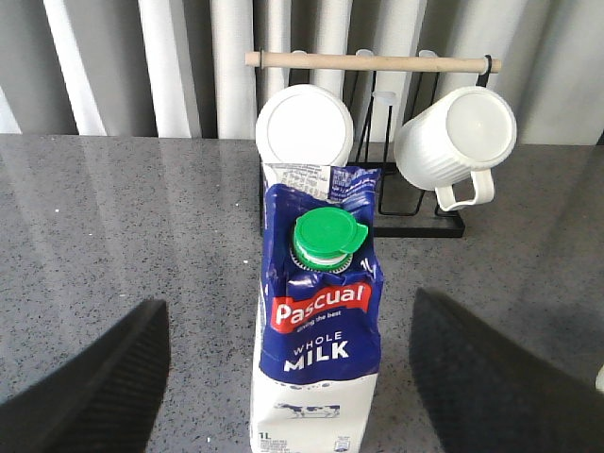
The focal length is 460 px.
estimated depth of point 458,110:
40.4 centimeters.
camera depth of point 316,152:
39.3 centimeters.
range to point 512,357:
7.9 centimeters.
point 528,138 rearward offset from point 362,347:
45.1 centimeters.
point 458,110 / point 362,347 distance:
24.9 centimeters.
point 401,28 depth:
55.5 centimeters.
